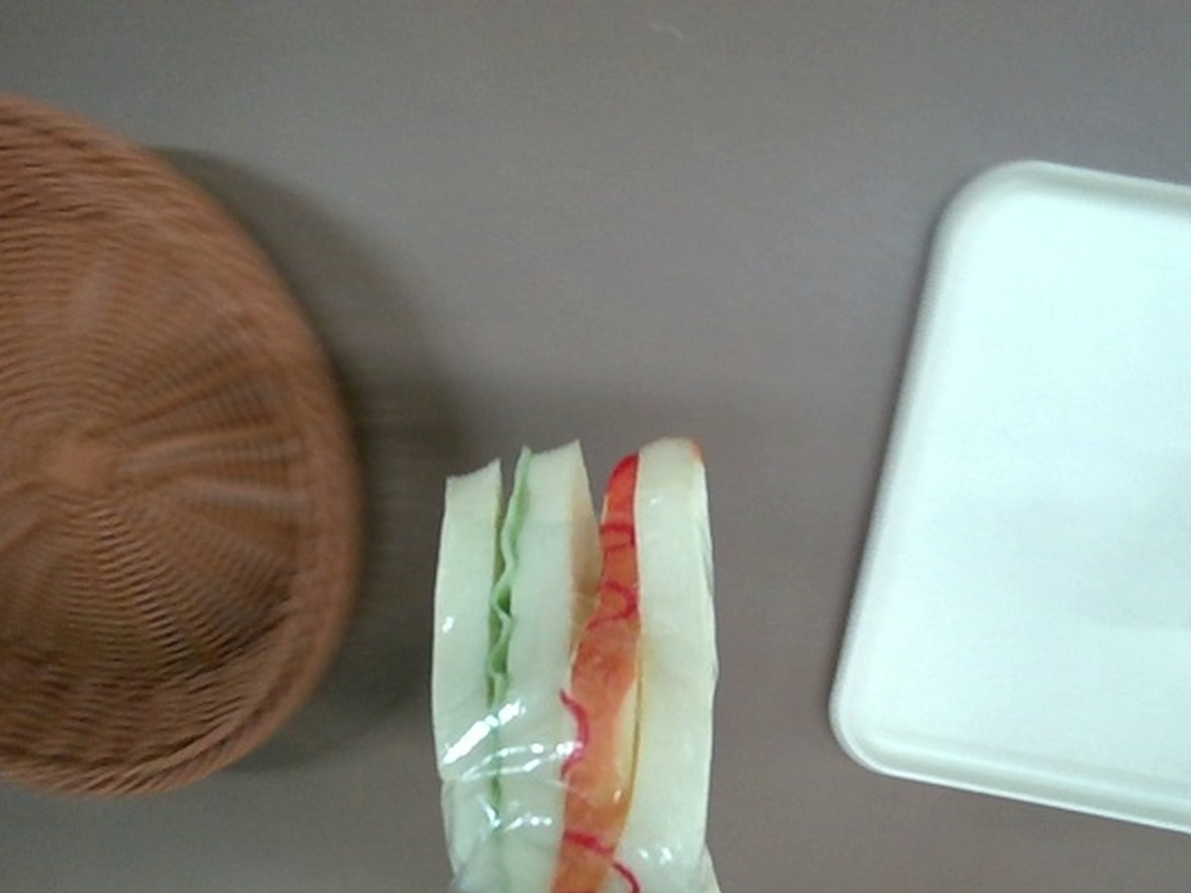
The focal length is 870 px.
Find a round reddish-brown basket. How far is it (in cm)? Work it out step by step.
Position in the image: (168, 477)
Edge pixels: (166, 165), (166, 787)
Size in pixels = 787 - 165 = 622 px
Actual size: about 26.1 cm
Depth = focal length * actual size / size in pixels = 870 * 26.1 / 622 = 36.5 cm
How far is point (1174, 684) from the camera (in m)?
0.388
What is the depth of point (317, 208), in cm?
37.2
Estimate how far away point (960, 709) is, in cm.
40.1
